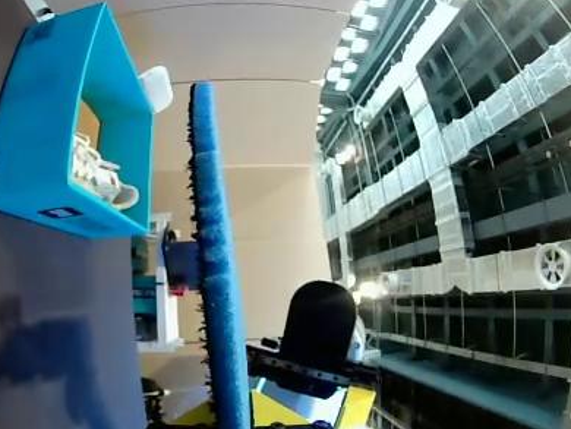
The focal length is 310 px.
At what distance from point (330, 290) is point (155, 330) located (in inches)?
63.52

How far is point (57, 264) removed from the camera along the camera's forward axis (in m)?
0.427

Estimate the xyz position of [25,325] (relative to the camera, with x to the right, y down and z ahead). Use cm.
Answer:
(-36.4, 14.0, 30.1)

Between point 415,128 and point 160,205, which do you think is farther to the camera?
point 415,128

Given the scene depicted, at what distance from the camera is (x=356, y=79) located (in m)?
7.156

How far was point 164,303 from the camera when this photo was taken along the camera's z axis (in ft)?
5.171

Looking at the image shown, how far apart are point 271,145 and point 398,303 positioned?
5.812 m

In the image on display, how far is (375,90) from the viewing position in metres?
6.938

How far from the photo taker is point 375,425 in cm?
663.9

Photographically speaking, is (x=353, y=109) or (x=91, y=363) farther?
(x=353, y=109)

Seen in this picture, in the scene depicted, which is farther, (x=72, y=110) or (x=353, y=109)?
(x=353, y=109)

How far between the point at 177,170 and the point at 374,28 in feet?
19.029

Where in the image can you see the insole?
(220, 312)

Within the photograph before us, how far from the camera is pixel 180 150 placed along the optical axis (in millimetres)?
2572

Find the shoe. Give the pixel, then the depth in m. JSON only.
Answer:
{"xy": [104, 180], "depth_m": 0.440}

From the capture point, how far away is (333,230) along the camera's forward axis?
332.90 inches

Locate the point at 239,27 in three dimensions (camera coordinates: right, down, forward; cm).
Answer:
(-25.2, -127.1, 178.5)

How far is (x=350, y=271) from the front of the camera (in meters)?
8.150

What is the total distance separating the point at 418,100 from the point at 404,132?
1.062 meters
